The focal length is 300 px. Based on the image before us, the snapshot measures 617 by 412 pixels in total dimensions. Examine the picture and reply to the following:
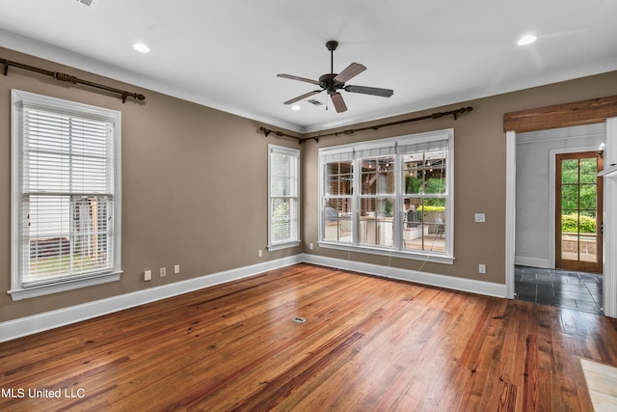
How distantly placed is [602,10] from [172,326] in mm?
4885

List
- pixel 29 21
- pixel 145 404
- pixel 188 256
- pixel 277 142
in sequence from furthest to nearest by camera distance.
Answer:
pixel 277 142 → pixel 188 256 → pixel 29 21 → pixel 145 404

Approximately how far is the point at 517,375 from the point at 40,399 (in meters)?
3.41

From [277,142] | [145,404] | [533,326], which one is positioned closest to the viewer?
[145,404]

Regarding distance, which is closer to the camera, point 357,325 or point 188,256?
point 357,325

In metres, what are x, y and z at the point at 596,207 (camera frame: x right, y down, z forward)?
(5.28, 0.04, 5.42)

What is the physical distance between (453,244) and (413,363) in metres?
2.56

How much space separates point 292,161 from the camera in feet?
20.1

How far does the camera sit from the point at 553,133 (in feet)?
18.8

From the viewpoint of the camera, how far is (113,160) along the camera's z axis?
3506 mm

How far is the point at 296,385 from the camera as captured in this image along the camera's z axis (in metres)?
2.14

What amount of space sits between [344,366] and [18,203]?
11.2 ft

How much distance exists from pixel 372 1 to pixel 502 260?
366cm

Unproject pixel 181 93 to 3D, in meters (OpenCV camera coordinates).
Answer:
(-1.79, -1.59, 4.18)

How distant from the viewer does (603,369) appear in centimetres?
233

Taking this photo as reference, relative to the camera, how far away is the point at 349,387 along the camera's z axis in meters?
2.12

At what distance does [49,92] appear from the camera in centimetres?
305

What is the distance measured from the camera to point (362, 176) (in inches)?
220

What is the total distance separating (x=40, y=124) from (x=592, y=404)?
517 cm

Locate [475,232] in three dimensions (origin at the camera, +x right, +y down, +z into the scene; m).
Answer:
(2.44, 0.38, 4.31)

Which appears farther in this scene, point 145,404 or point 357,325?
point 357,325

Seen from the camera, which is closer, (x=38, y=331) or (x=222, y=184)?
(x=38, y=331)

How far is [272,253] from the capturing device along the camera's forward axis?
5652 mm
